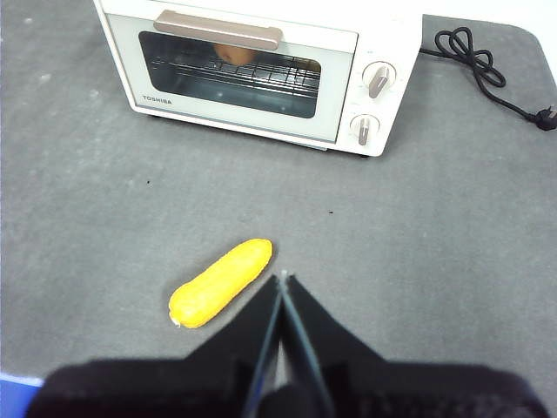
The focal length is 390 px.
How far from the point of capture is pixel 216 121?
550 millimetres

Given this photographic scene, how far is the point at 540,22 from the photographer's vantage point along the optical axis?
78.2 cm

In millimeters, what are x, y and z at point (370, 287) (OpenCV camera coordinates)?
(99, 94, 459)

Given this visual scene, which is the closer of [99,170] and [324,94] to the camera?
[324,94]

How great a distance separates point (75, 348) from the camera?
40.2 cm

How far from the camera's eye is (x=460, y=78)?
693mm

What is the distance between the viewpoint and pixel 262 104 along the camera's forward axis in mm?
517

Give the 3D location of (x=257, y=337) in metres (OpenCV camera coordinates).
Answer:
(-0.006, 0.029, 0.087)

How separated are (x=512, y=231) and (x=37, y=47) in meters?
0.800

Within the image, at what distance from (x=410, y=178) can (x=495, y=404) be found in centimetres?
53.0

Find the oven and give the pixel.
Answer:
(261, 65)

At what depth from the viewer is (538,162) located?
589 millimetres

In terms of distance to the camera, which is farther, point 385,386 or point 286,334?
point 286,334

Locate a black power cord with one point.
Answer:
(483, 65)

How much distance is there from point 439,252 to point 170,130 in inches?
16.21

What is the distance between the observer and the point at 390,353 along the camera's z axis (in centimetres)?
41.8

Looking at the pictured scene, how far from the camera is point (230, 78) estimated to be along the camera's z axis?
0.499 m

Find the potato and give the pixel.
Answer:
[233,54]

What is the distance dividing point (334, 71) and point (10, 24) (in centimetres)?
64.1

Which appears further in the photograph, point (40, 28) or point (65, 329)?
point (40, 28)
